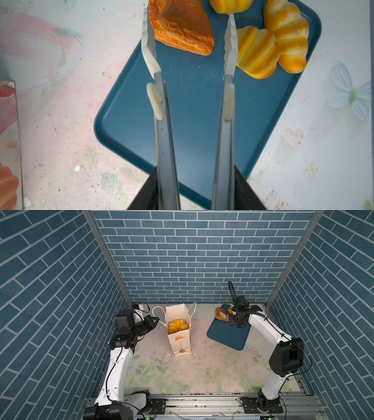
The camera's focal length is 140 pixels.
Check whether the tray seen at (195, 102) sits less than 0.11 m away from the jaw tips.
no
